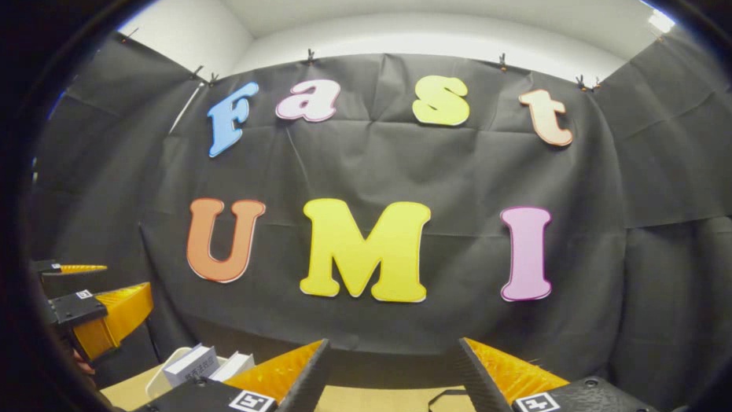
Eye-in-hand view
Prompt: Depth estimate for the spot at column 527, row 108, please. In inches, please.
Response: The camera is 31.3 in from the spot at column 527, row 108.

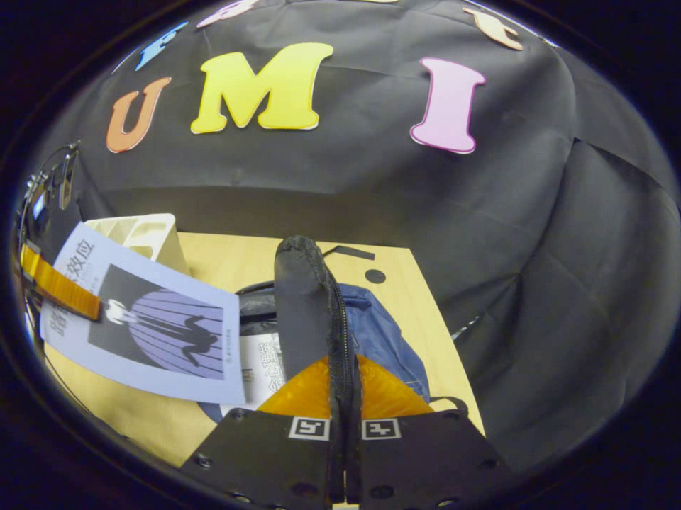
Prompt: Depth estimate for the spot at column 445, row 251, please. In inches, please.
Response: The camera is 28.3 in from the spot at column 445, row 251.

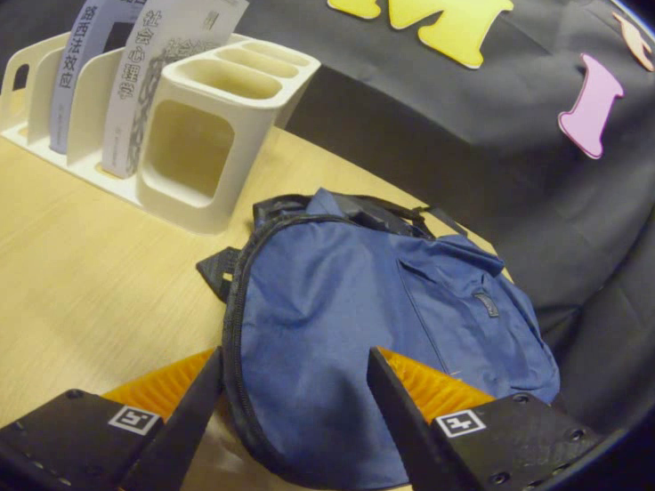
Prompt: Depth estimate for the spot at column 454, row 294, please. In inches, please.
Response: The camera is 12.3 in from the spot at column 454, row 294.

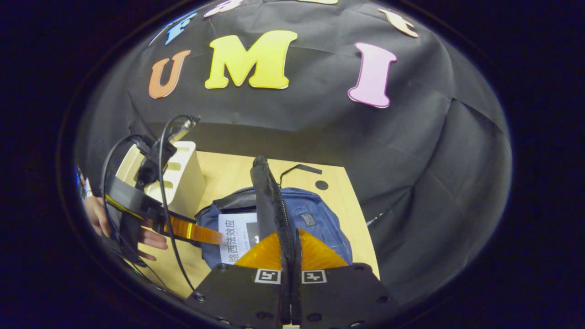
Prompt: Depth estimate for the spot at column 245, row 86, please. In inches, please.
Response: The camera is 18.5 in from the spot at column 245, row 86.

